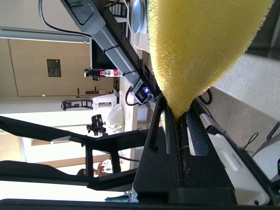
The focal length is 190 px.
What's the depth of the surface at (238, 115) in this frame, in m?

The surface at (238, 115) sits about 1.581 meters away.

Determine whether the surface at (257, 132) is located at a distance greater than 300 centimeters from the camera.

No.

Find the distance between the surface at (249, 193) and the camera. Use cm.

That's 36.8 centimeters.

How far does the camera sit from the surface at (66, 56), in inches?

Somewhere near 140.9 inches.

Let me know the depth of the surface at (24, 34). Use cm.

It's roughly 178.9 centimeters from the lens.

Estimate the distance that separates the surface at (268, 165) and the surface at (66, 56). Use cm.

roughly 353.7 centimeters

